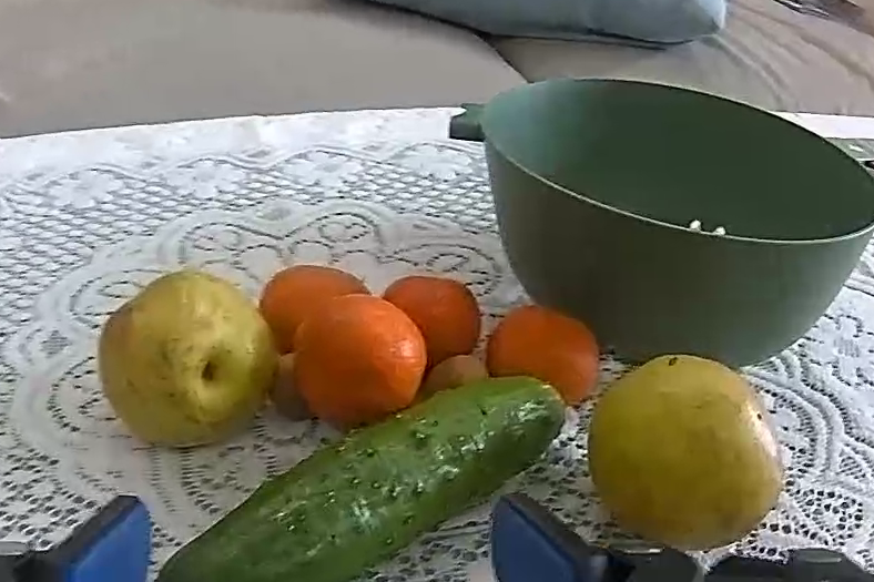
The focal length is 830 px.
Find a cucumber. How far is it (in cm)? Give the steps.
Location: (316, 526)
Opposite edges: (325, 447), (390, 555)
Apparent span = √((390 - 325)² + (555 - 447)²) = 126 px
Physical span ≈ 3.8 cm
Depth = focal length · physical span / apparent span = 830 · 3.8 / 126 = 25.0 cm
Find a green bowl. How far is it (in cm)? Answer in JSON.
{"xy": [619, 181], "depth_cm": 44.7}
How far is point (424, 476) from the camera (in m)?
0.249
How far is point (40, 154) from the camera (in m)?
0.562
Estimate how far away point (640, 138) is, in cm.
43.8
